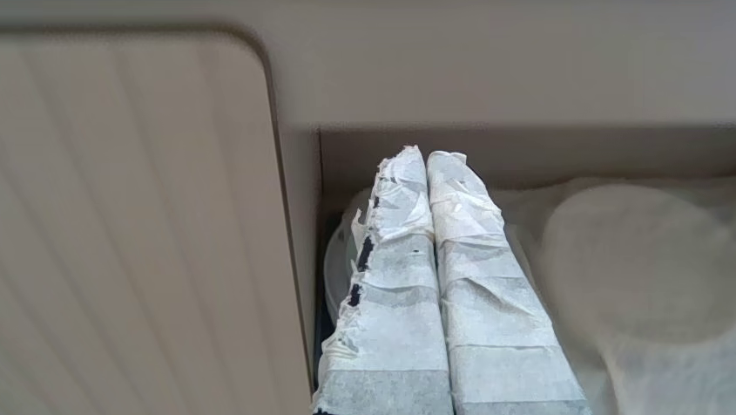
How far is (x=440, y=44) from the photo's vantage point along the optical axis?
28.9 centimetres

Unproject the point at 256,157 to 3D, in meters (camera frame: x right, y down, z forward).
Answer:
(-0.064, -0.029, 0.326)

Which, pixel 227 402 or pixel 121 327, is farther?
pixel 227 402

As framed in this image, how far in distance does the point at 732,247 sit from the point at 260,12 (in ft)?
2.149

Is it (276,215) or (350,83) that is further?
(276,215)

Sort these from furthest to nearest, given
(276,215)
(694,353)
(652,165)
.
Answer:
(652,165)
(694,353)
(276,215)

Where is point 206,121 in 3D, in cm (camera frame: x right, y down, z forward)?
(-8.7, -4.7, 30.8)

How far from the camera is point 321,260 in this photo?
26.72 inches

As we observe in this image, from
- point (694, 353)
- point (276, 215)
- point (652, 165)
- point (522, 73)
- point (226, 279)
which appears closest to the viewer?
point (522, 73)

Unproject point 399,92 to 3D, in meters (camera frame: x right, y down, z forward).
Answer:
(0.018, -0.063, 0.312)

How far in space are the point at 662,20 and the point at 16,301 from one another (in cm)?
46.1

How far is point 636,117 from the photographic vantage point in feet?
1.070

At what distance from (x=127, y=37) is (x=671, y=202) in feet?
2.263

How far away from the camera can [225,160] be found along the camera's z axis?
32.8cm

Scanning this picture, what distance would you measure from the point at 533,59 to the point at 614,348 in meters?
0.420

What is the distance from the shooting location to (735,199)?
73.5 centimetres

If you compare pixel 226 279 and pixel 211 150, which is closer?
pixel 211 150

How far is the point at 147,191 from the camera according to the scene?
0.342 metres

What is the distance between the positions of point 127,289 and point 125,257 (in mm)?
37

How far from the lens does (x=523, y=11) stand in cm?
27.7

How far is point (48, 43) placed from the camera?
10.79 inches

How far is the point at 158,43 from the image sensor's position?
276 mm

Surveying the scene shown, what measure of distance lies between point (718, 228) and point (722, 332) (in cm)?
15.2
